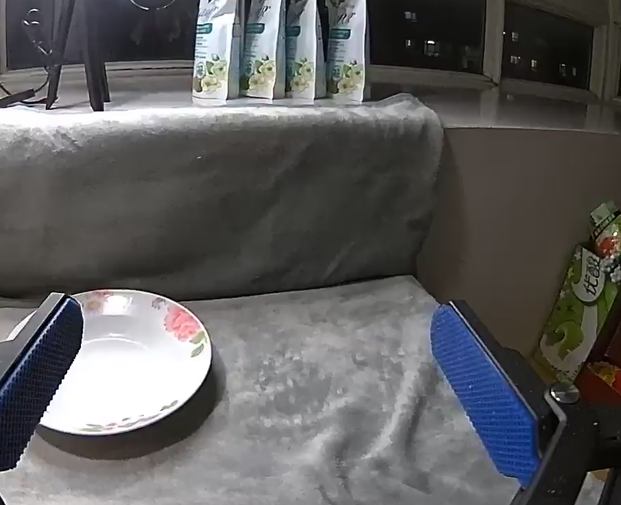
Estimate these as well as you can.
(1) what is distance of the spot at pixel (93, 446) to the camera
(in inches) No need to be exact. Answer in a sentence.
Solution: From where the picture was taken, the spot at pixel (93, 446) is about 10 inches away.
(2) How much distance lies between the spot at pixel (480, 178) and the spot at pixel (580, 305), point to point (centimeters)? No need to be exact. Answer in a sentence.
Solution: The direct distance between the spot at pixel (480, 178) and the spot at pixel (580, 305) works out to 34 centimeters.
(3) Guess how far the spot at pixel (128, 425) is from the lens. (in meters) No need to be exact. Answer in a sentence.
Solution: In camera coordinates, the spot at pixel (128, 425) has a depth of 0.25 meters.
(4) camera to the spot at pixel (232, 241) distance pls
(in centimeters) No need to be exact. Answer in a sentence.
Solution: The depth of the spot at pixel (232, 241) is 42 centimeters.
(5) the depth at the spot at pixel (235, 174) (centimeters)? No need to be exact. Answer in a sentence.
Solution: The z-distance from the camera to the spot at pixel (235, 174) is 39 centimeters.
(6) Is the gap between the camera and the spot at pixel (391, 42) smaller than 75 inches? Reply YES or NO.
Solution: YES
